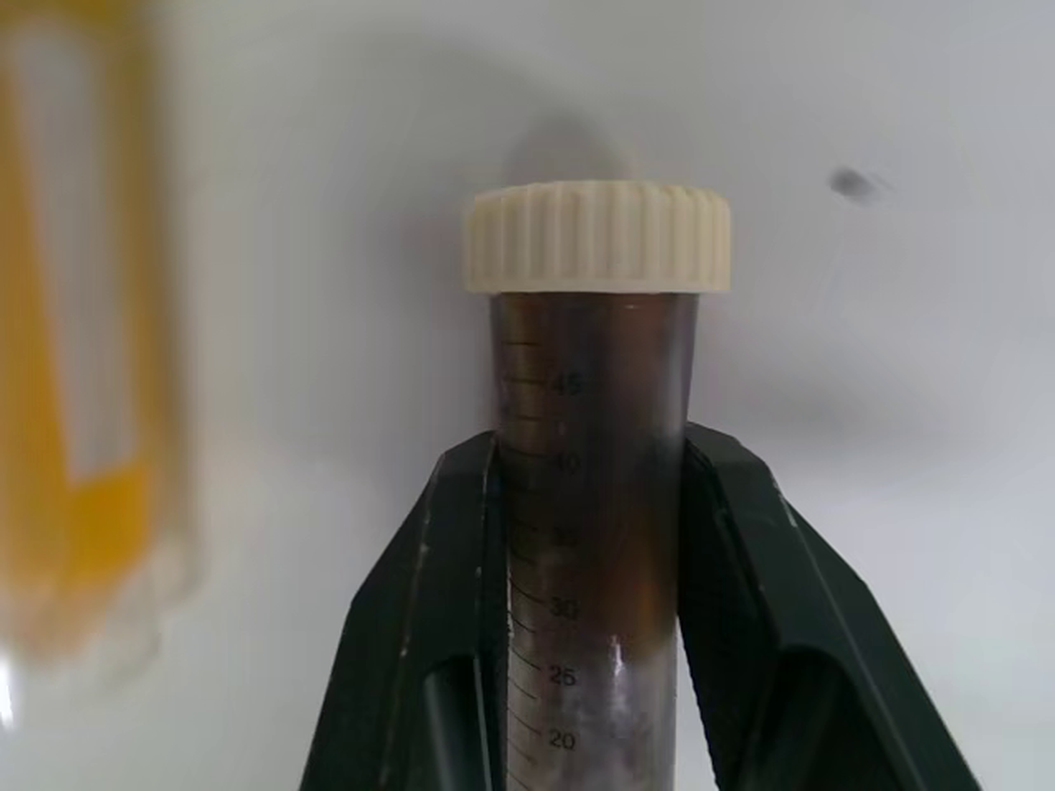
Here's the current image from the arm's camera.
Q: I'm wondering whether the cap at (x=620, y=238) is less wide than 2.9 cm. (Y/N)
A: Y
Q: What is the length of the cap at (x=620, y=238) at its widest or tallest, whichever is longer in centimetres?
A: 3.2
Q: distance from camera to the cap at (x=620, y=238) in centimetres?
A: 7.2
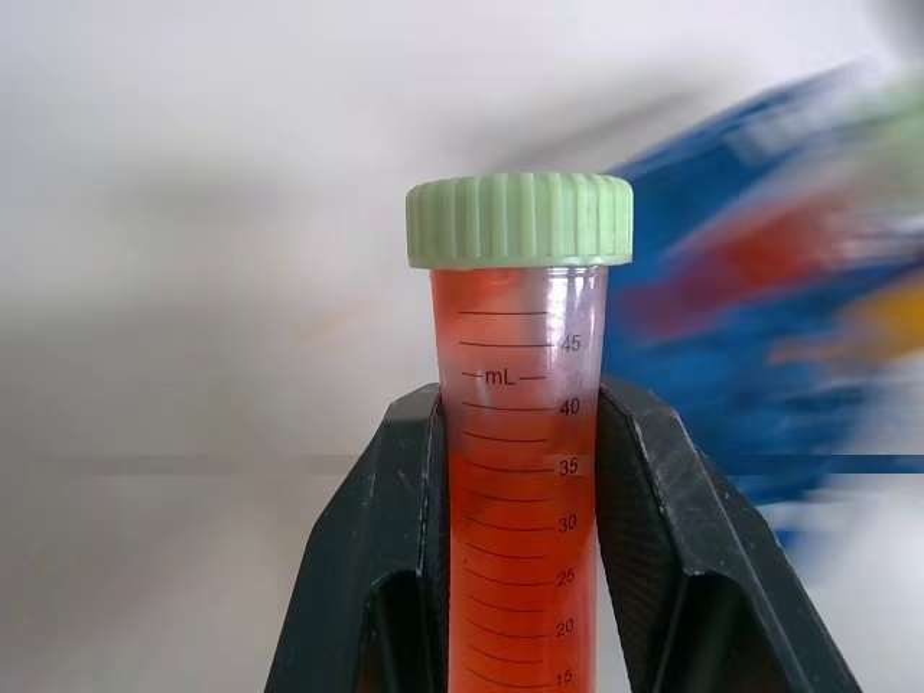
Q: distance from camera to the cap in centimetres?
A: 7.5
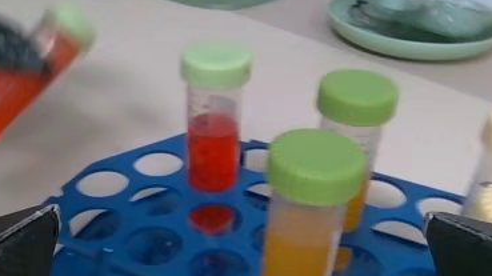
Q: distance from camera to the red-liquid test tube at (x=63, y=34) in centimetres?
A: 30.3
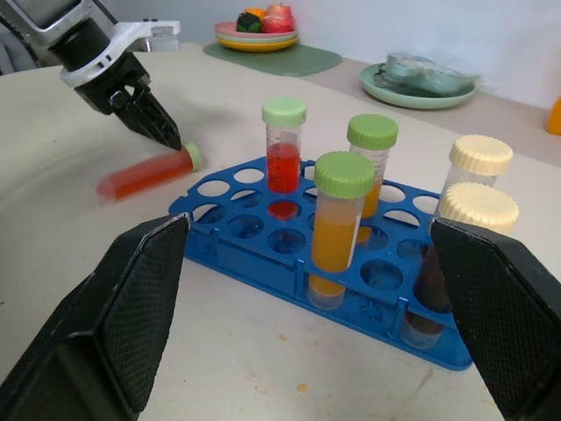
Q: distance from camera to the red-liquid test tube at (x=162, y=168) in centimetres?
A: 38.0
